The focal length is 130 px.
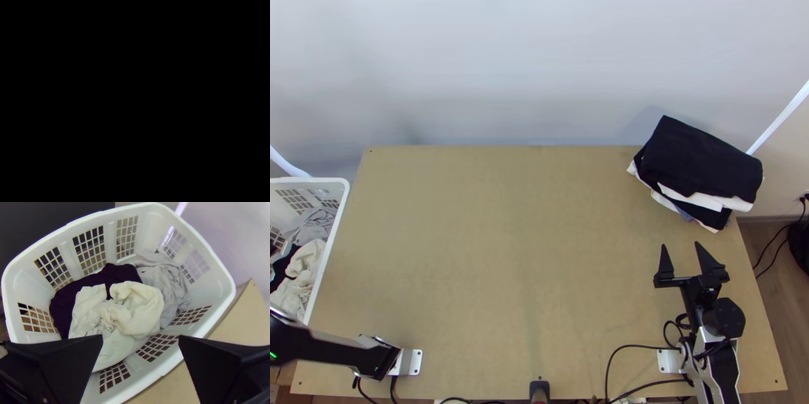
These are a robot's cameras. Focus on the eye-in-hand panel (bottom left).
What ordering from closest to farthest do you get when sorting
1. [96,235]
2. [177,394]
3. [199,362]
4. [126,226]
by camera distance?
[199,362]
[177,394]
[96,235]
[126,226]

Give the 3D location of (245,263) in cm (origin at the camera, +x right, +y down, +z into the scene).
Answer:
(45.4, -16.6, 36.7)

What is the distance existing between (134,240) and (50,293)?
378 mm

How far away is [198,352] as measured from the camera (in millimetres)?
76

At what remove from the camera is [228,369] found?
4.4cm

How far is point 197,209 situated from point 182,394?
0.647 m

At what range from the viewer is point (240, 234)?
1.041 ft

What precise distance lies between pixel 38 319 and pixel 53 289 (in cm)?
15.2

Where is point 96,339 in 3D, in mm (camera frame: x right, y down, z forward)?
(-31, 29, 97)

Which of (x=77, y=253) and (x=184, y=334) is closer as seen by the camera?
(x=184, y=334)

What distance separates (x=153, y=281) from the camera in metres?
0.409

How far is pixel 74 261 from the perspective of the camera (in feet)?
1.245

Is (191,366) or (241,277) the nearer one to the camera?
(191,366)

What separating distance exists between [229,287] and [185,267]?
17.7cm

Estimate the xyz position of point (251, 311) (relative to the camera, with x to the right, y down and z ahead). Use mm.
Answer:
(355, 25, 275)

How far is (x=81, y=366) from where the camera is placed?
72 millimetres

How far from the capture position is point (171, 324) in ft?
1.222

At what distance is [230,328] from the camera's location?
24.6 centimetres

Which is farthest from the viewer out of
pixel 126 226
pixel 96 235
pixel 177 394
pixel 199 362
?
pixel 126 226

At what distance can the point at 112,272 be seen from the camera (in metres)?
0.475

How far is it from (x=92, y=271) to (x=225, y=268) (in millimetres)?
473

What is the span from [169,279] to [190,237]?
16.3 centimetres

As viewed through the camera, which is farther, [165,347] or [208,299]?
[208,299]
